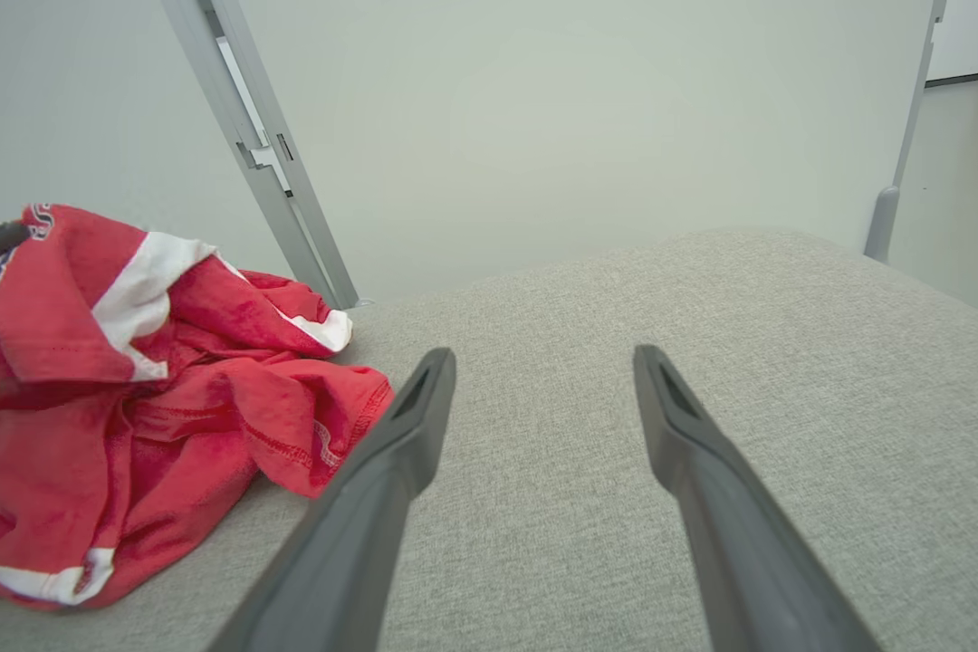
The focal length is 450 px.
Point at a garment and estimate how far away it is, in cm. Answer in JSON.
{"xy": [91, 519], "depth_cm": 18.7}
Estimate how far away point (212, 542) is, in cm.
20.5
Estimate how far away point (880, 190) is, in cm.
76.1
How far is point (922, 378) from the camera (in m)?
0.23
